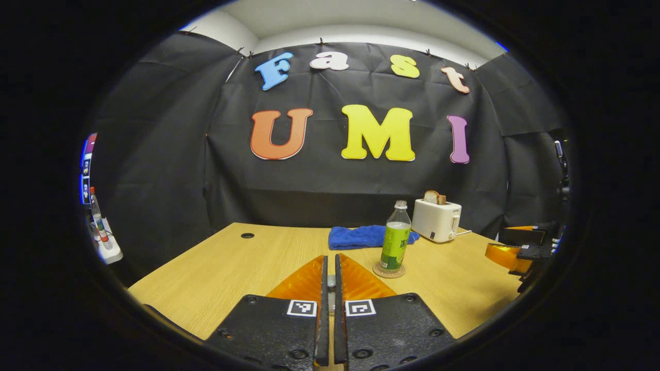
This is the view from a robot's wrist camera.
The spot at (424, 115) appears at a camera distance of 0.663 m.
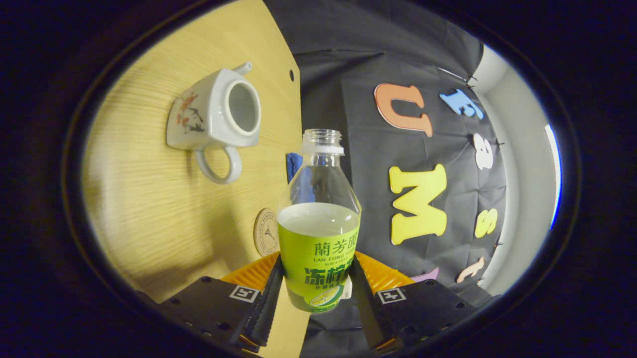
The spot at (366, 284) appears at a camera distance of 0.080 m.
